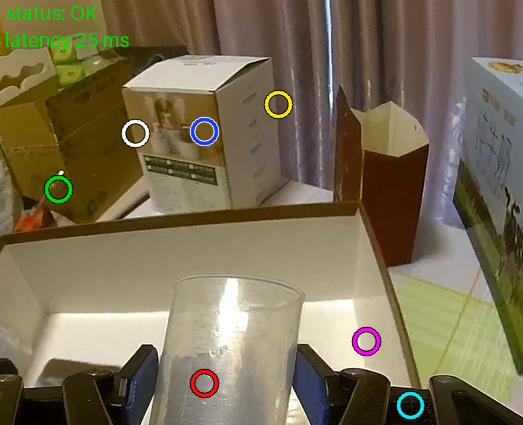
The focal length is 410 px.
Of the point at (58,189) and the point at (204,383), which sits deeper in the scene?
the point at (58,189)
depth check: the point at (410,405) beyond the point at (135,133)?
no
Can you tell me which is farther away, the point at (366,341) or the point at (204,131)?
the point at (204,131)
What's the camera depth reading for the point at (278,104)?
approx. 1.458 m
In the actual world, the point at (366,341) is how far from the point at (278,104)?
approx. 1.225 m
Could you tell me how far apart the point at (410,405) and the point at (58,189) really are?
approx. 1.160 m
